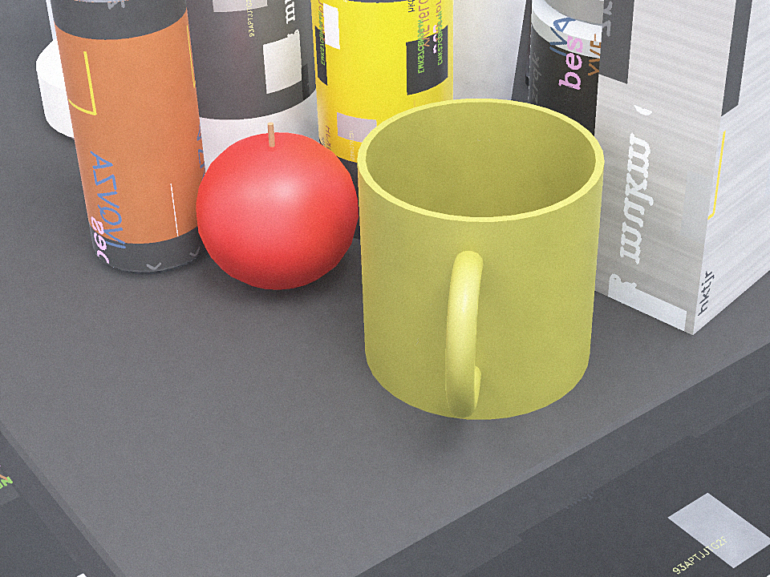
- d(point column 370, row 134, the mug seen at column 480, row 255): 7.5 cm.
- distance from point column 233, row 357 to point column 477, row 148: 12.9 cm.
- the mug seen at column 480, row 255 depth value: 48.3 cm.
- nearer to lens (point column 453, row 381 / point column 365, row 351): Point column 453, row 381.
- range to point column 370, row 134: 52.7 cm.
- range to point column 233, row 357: 56.1 cm.
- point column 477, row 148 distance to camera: 55.8 cm.
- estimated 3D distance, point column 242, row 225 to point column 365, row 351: 7.0 cm.
